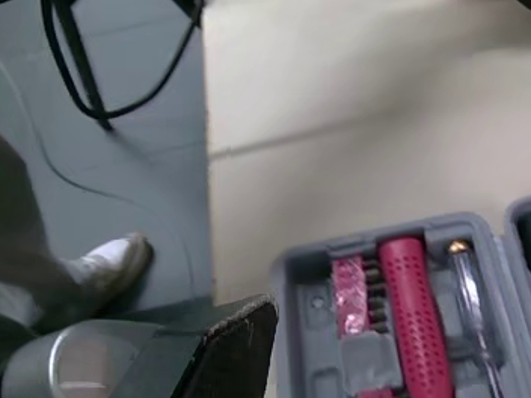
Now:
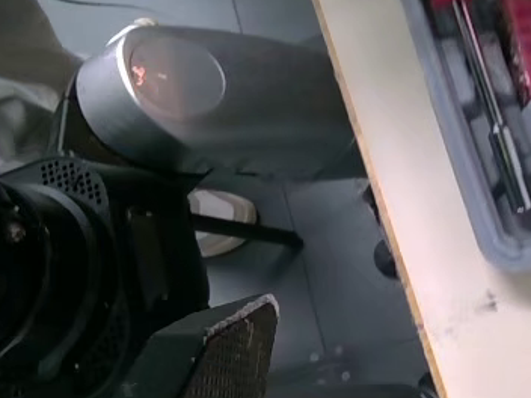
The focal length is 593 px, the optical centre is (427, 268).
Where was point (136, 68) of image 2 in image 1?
[63, 367]
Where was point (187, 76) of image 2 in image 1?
[112, 373]
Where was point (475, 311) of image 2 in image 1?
out of view
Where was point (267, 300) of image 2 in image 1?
on the gripper
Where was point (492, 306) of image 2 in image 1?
out of view
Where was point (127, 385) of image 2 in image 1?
on the gripper
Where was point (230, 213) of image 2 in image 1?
out of view
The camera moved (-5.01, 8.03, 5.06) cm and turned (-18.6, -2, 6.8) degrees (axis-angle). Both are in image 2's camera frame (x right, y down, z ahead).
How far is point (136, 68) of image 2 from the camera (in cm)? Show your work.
Match in image 1: (63, 367)
Lens distortion: small
Corrected for the turn = (63, 367) rotated by (18.6, 2, -6.8) degrees = (98, 213)
Disparity in y = 213 - 68 = 145 px
Pixels from centre = 213 - 268 = -55 px
Depth = (focal length * move down - pixels from centre * move ahead) / disparity = (593 * 8.03 - (-55) * 5.06) / 145 = (4761.79 - (-278.3)) / 145 = 5040.09 / 145 = 34.8 cm
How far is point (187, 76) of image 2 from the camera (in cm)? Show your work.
Match in image 1: (112, 373)
Lens distortion: small
Corrected for the turn = (112, 373) rotated by (18.6, 2, -6.8) degrees = (145, 214)
Disparity in y = 214 - 76 = 138 px
Pixels from centre = 214 - 268 = -54 px
Depth = (focal length * move down - pixels from centre * move ahead) / disparity = (593 * 8.03 - (-54) * 5.06) / 138 = (4761.79 - (-273.24)) / 138 = 5035.03 / 138 = 36.5 cm
